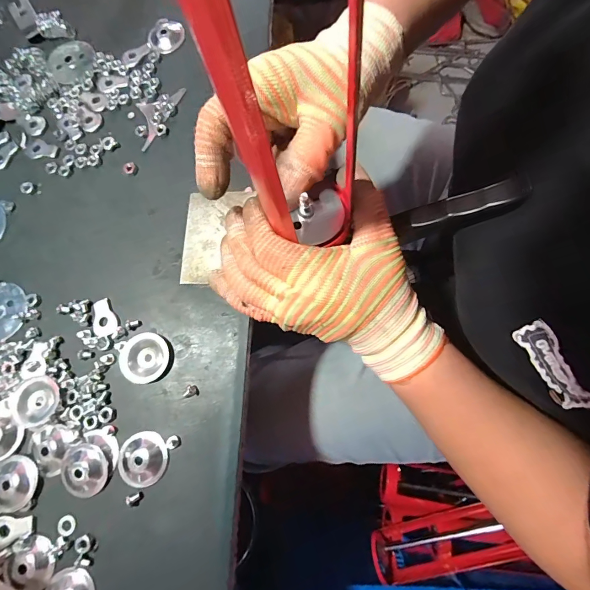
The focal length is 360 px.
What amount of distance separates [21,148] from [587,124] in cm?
41.2

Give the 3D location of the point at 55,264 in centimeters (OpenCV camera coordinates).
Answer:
(-19.0, -2.5, 29.8)

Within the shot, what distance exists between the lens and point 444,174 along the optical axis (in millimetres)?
442

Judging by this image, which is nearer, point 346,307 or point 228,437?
point 346,307

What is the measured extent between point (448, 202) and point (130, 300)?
23.8cm

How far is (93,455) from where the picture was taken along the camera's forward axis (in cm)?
26.1

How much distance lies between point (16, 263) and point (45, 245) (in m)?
0.025

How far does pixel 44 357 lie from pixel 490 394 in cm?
31.3

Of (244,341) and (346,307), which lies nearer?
(346,307)

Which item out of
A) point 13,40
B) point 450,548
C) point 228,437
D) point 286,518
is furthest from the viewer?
point 286,518

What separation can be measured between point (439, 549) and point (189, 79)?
1.886 feet

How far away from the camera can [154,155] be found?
1.008 ft

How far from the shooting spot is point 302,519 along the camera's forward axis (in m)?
0.618

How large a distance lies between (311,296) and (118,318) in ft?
0.521

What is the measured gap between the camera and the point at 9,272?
299 millimetres

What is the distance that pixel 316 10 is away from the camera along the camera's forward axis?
0.761m

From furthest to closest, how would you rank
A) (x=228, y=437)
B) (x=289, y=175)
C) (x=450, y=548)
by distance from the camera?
(x=450, y=548)
(x=228, y=437)
(x=289, y=175)

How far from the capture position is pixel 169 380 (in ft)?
0.869

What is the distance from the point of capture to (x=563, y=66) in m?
0.167

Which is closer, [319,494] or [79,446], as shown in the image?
[79,446]

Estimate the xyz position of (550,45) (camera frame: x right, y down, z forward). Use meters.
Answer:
(0.128, -0.125, 0.170)

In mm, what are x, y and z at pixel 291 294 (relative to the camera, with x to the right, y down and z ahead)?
(-2, -1, 215)

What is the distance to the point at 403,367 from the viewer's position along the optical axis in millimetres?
234
